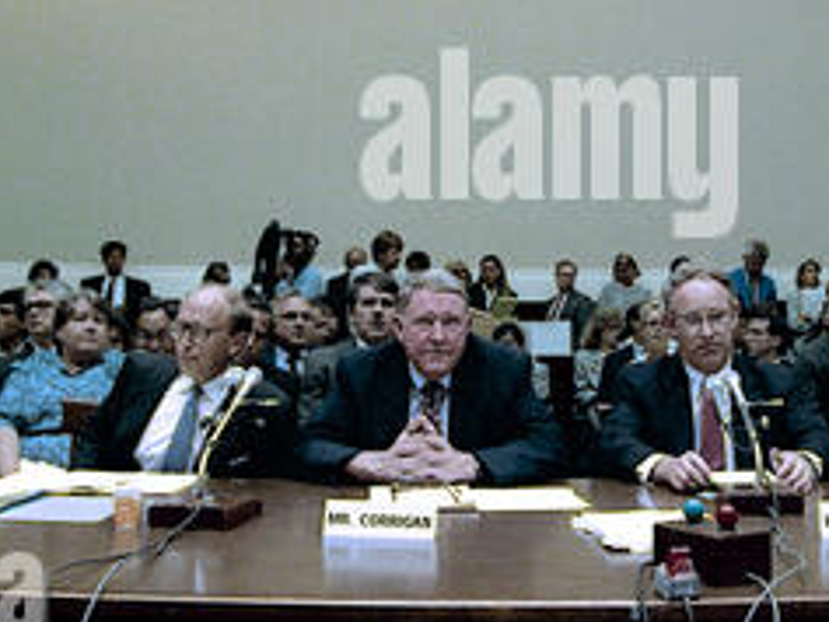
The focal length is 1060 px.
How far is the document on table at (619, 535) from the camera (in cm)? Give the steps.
Opposite edges: (571, 523), (682, 519)
True size ≈ 18.1 cm
Apparent size = √((682 − 571)² + (523 − 519)²) = 111 px
Depth = focal length × true size ÷ apparent size = 1060 × 18.1 ÷ 111 = 172.8 cm
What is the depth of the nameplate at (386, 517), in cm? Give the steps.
Opposite edges: (322, 519), (438, 520)
True size ≈ 18.6 cm
Apparent size = √((438 − 322)² + (520 − 519)²) = 116 px
Depth = focal length × true size ÷ apparent size = 1060 × 18.6 ÷ 116 = 170.0 cm
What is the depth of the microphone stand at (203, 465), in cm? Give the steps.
Opposite edges: (258, 369), (152, 527)
True size ≈ 32.0 cm
Apparent size = √((258 − 152)² + (527 − 369)²) = 190 px
Depth = focal length × true size ÷ apparent size = 1060 × 32.0 ÷ 190 = 178.5 cm
